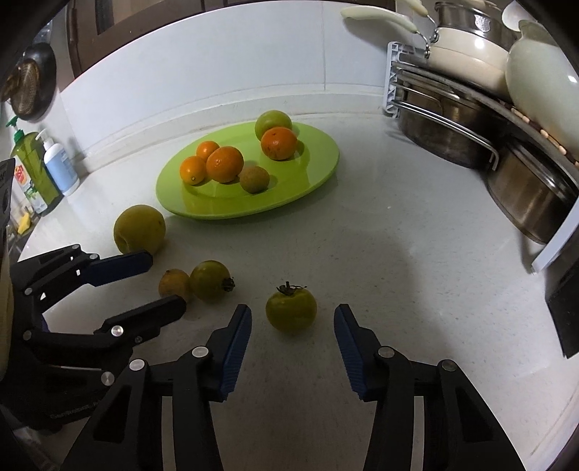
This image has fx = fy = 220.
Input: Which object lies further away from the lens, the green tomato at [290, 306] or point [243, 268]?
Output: Point [243, 268]
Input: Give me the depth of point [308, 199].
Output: 21.3cm
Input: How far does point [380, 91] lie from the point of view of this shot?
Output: 35.3cm
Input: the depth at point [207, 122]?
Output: 36.4cm
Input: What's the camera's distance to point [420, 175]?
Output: 23.8cm
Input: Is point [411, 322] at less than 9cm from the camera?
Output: No
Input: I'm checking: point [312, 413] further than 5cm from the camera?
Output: Yes
